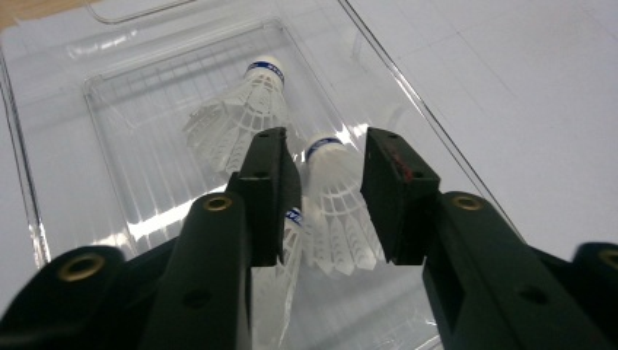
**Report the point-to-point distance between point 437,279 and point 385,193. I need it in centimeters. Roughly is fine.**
3

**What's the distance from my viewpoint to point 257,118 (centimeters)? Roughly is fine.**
20

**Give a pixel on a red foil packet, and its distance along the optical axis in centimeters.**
not in the image

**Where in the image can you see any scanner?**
not in this picture

